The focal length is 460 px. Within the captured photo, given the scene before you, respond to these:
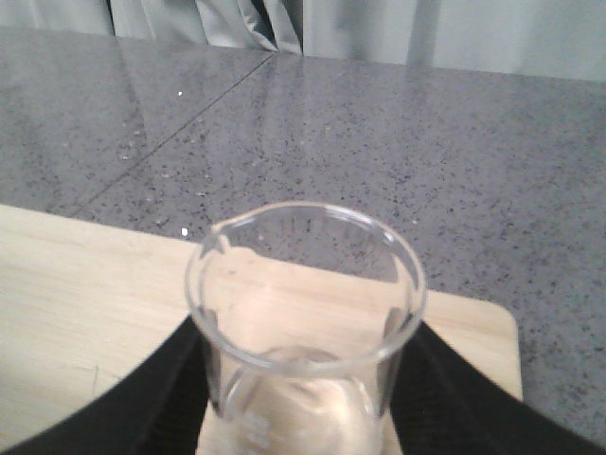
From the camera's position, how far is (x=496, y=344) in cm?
15.4

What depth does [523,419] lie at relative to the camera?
0.231ft

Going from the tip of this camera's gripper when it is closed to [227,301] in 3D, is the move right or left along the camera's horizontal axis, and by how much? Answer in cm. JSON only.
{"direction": "left", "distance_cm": 2.1}

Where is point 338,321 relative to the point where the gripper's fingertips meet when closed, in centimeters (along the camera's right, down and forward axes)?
(0.9, -0.1, 1.9)

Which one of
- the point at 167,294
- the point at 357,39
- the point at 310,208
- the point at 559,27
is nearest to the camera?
the point at 310,208

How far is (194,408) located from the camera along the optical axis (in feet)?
0.31

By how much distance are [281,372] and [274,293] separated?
0.05 metres

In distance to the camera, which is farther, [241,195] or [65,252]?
[241,195]

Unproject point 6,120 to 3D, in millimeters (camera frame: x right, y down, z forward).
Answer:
(-219, -70, 341)

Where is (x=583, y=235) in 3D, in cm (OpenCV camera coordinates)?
(13.7, 0.9, 23.2)

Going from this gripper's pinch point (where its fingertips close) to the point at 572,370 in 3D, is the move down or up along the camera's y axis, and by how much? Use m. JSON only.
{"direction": "down", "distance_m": 0.023}

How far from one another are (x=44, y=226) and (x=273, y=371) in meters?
0.17

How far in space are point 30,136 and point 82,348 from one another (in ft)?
0.74

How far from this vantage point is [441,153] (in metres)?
0.30

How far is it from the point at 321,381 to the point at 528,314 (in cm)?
12.2

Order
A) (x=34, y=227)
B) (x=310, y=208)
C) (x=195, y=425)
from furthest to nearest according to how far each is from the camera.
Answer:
(x=34, y=227), (x=310, y=208), (x=195, y=425)

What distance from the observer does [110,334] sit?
160 mm

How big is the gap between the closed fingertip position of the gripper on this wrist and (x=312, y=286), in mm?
18

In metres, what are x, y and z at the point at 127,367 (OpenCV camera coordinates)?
(-0.057, 0.048, 0.149)

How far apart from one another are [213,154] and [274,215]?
0.20 metres

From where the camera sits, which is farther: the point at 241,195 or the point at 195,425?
the point at 241,195

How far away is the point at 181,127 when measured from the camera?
1.101 ft

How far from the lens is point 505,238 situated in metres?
0.23

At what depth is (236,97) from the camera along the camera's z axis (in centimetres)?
38.4

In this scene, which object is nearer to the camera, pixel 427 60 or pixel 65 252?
pixel 65 252

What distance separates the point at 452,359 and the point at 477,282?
124 millimetres

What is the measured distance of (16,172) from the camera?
0.28 metres
